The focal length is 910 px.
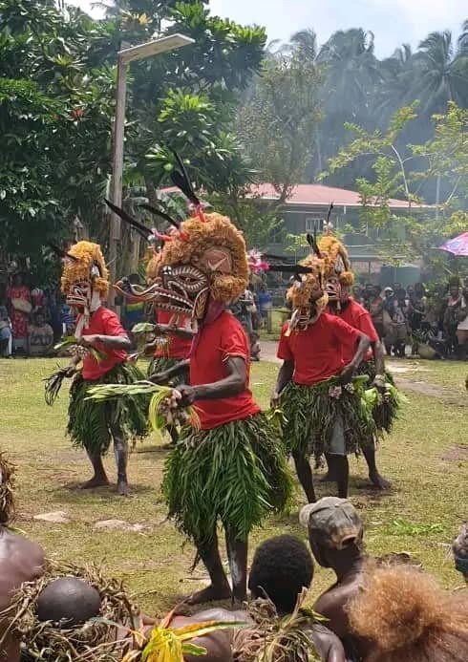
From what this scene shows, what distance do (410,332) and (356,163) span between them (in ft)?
94.2

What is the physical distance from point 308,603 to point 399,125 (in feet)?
68.2

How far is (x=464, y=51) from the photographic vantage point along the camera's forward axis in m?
53.5

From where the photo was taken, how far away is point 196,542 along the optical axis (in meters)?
5.06

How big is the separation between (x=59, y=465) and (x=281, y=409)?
9.01 ft

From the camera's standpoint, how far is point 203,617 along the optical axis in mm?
2686

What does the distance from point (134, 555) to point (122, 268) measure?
1351 cm

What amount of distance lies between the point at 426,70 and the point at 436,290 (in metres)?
34.8

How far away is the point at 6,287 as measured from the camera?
746 inches

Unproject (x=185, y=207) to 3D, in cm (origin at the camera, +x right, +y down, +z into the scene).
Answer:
(-106, -271, 2014)

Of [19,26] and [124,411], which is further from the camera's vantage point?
[19,26]

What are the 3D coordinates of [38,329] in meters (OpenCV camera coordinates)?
(-3.88, -0.04, 18.14)

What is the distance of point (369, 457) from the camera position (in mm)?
7664

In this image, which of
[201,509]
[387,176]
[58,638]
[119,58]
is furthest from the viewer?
[387,176]

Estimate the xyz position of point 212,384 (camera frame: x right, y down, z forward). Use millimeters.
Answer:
(-111, 276, 4723)

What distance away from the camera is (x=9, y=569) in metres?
2.72

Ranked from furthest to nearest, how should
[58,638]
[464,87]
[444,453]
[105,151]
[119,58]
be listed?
1. [464,87]
2. [105,151]
3. [119,58]
4. [444,453]
5. [58,638]

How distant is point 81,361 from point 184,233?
117 inches

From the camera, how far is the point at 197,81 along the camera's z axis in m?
21.5

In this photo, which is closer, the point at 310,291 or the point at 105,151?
the point at 310,291

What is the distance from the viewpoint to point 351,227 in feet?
84.2

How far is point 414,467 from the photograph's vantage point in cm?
866

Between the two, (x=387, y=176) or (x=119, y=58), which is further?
(x=387, y=176)
